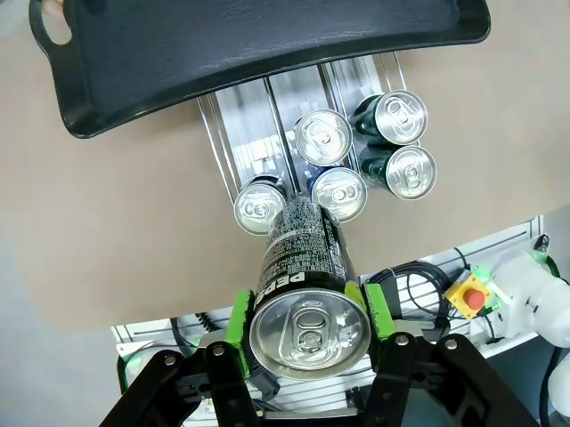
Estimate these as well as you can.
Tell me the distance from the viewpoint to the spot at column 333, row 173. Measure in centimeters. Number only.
28.8
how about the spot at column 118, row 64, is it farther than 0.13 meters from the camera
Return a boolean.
True
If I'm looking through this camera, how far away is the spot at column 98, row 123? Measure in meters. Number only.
0.250
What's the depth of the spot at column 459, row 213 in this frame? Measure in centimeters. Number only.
44.1
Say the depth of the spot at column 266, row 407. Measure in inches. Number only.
26.3
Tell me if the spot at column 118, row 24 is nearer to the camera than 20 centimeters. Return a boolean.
False
